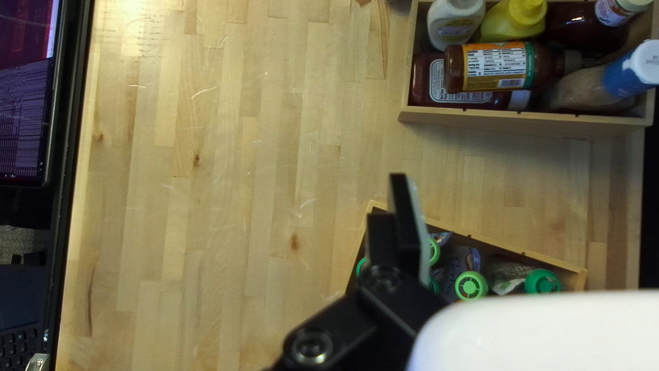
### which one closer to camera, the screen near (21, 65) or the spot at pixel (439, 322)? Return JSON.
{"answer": "spot at pixel (439, 322)"}

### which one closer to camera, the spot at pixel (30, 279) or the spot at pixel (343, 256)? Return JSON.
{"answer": "spot at pixel (343, 256)"}

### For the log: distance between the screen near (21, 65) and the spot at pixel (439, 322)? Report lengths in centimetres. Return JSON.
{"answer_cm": 78.9}

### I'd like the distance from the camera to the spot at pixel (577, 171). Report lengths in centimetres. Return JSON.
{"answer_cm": 62.1}

